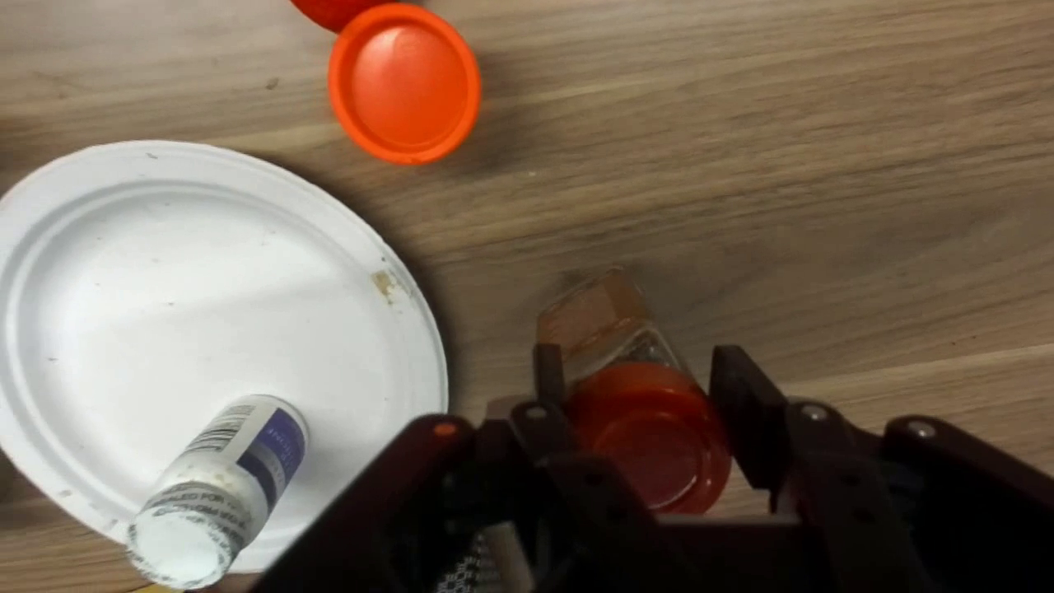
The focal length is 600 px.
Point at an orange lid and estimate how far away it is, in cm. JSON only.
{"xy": [404, 71], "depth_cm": 20.3}
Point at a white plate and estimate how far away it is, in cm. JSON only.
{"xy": [202, 289], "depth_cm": 28.0}
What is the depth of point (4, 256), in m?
0.25
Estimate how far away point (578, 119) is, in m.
0.26
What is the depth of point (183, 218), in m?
0.27
